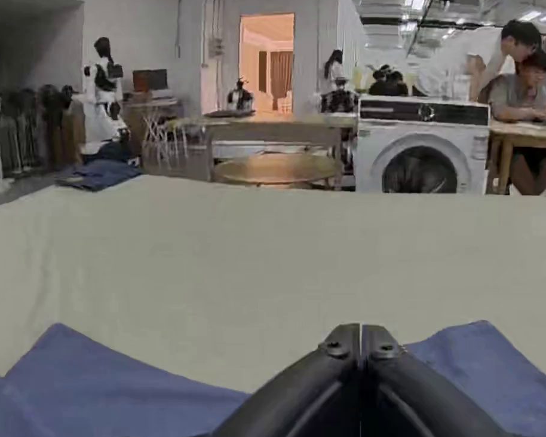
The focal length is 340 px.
* **3D distance between the spot at pixel (294, 82) and the spot at pixel (450, 302):** 623 centimeters
* **the spot at pixel (520, 191) vs the spot at pixel (245, 196) nearer:** the spot at pixel (245, 196)
* **range to the spot at pixel (81, 109):** 449 centimeters
